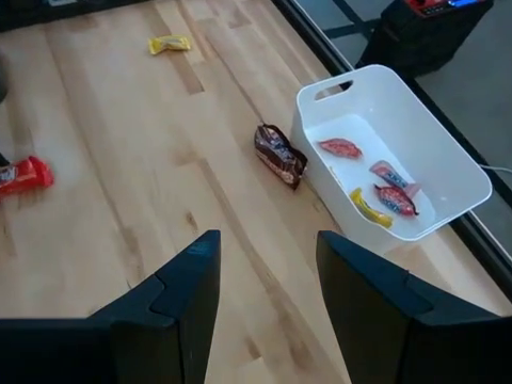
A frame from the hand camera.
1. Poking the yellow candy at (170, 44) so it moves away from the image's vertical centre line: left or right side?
right
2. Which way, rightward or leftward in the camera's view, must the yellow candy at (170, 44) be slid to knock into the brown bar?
rightward
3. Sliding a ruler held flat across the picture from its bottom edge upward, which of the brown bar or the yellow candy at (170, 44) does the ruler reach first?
the brown bar
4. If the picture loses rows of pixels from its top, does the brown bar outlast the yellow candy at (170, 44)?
yes
